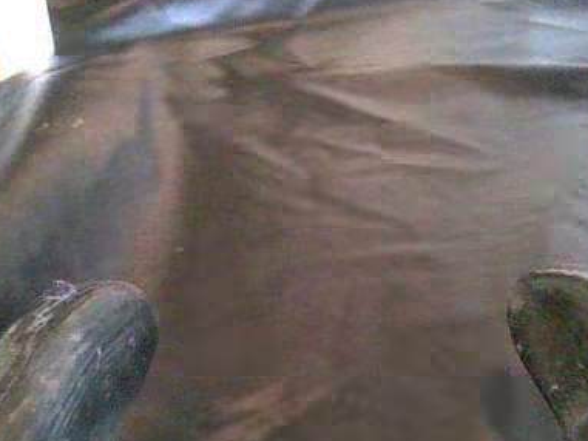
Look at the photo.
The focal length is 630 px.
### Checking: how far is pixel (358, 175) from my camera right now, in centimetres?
21 centimetres

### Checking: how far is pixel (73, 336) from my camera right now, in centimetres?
7 centimetres

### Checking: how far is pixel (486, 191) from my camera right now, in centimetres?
20 centimetres

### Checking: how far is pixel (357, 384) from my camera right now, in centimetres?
13 centimetres

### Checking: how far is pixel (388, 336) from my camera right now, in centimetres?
14 centimetres

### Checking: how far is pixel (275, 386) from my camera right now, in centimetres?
13 centimetres

